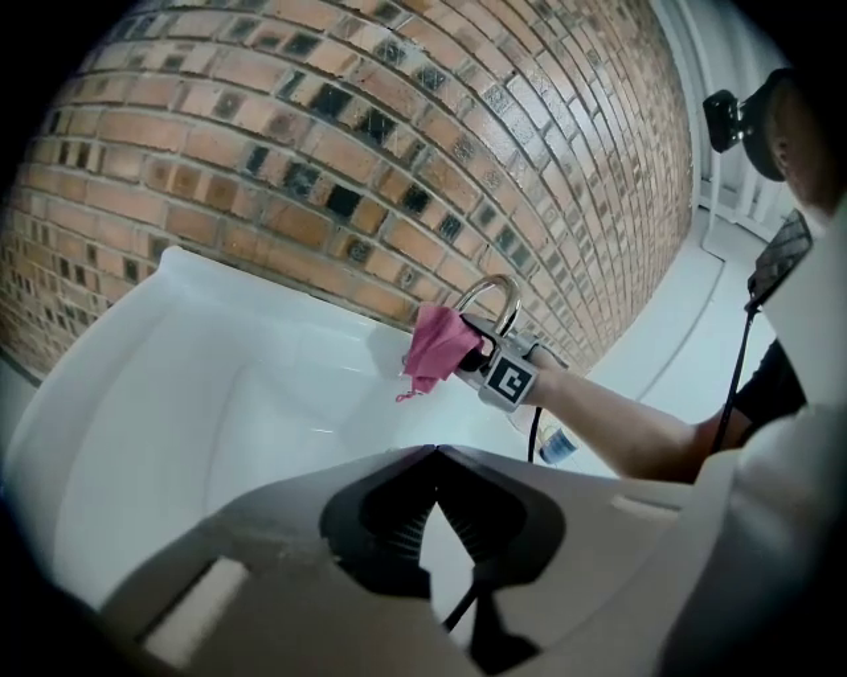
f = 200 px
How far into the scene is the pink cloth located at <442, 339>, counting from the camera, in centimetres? 31.2 cm.
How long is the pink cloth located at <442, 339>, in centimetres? 13.2 cm.
